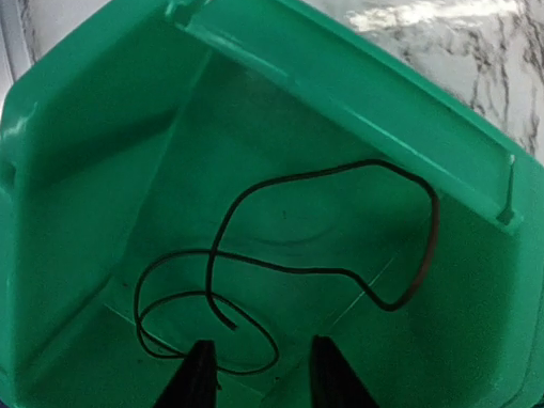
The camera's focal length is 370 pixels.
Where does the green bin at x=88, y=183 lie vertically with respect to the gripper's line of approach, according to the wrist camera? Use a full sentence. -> In the wrist view, the vertical jog that puts the tool tip in line with the green bin at x=88, y=183 is 4.1 cm up.
